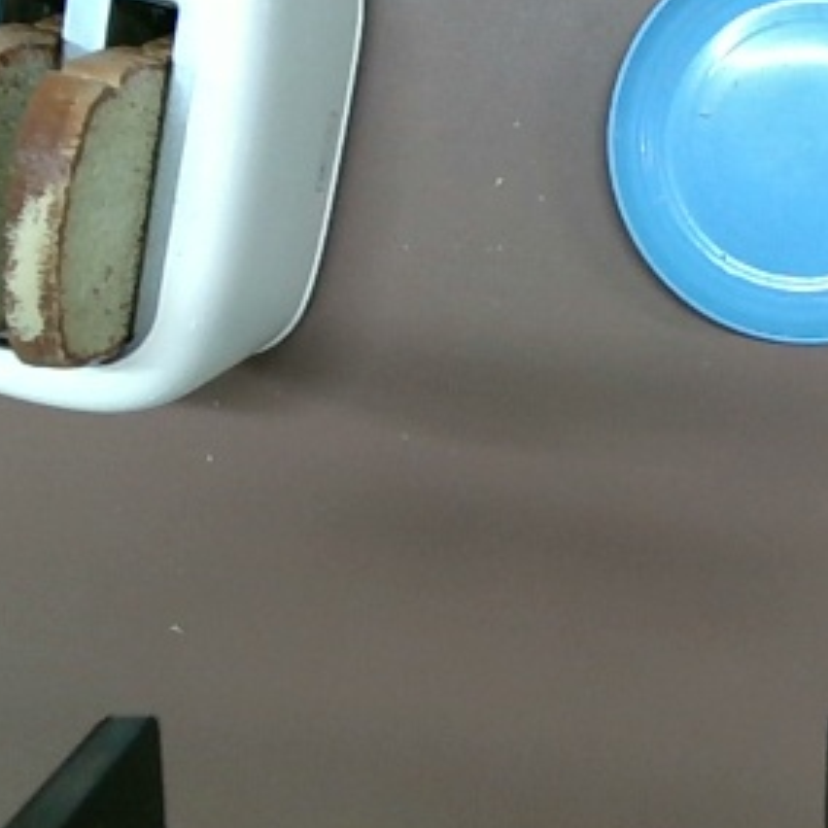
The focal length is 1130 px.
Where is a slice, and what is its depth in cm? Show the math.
Pixel: (97, 112)
Endpoints: (56, 364), (99, 53)
Apparent size = √((99 - 56)² + (364 - 53)²) = 314 px
Real size ≈ 10.4 cm
Depth = focal length · real size / apparent size = 1130 · 10.4 / 314 = 37.4 cm
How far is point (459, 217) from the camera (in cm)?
57.8
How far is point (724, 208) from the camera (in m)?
0.566
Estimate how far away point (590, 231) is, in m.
0.578
